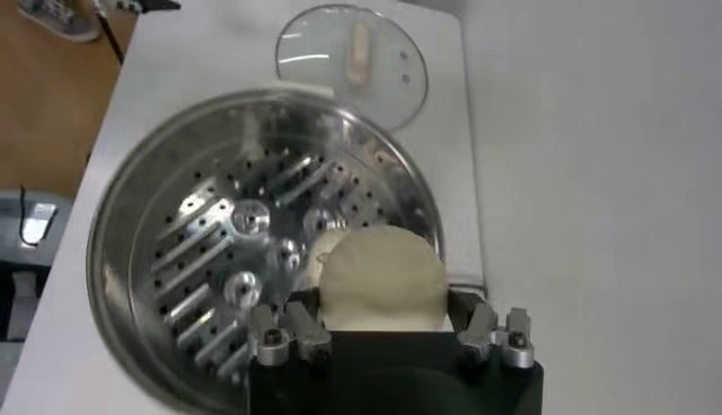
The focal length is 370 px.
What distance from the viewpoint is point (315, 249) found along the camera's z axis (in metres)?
0.380

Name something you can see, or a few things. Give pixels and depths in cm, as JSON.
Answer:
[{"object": "perforated tray", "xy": [204, 248], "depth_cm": 36.7}]

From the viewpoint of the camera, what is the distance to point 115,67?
4.366 feet

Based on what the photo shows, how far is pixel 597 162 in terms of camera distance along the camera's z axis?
0.396 m

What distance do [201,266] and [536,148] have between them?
44.2 cm

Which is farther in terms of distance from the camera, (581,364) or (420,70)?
(420,70)

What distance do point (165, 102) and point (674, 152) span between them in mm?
648

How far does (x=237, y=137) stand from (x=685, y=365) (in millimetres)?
460

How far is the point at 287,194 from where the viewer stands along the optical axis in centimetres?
40.6

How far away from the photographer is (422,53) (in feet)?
2.402

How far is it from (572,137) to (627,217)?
0.412 ft

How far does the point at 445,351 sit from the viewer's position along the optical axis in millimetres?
152

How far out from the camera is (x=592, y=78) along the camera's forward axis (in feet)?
1.353

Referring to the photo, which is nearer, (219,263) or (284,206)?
(219,263)

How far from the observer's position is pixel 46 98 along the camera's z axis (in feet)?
4.052

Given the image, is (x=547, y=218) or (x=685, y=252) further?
(x=547, y=218)

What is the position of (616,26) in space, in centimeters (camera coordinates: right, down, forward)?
(26.6, -19.3, 38.7)

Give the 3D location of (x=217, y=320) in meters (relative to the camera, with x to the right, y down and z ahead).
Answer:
(-0.139, 0.105, 0.346)
